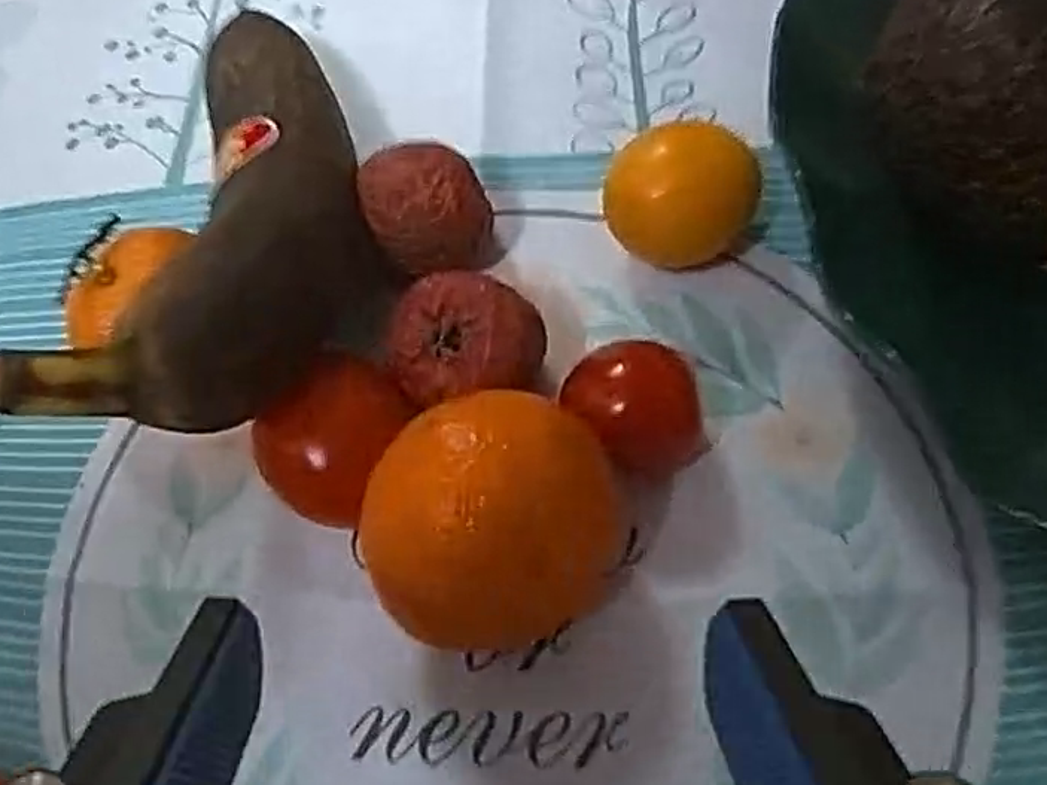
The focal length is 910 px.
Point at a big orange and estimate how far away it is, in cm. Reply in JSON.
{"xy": [490, 519], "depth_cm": 14.2}
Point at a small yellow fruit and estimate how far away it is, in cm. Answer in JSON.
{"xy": [681, 191], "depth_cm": 18.1}
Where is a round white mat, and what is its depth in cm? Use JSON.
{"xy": [867, 545], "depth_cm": 16.8}
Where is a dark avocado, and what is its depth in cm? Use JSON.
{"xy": [1001, 113], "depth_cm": 14.9}
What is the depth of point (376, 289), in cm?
18.8
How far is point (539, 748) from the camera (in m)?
0.161
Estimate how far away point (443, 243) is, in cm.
19.0
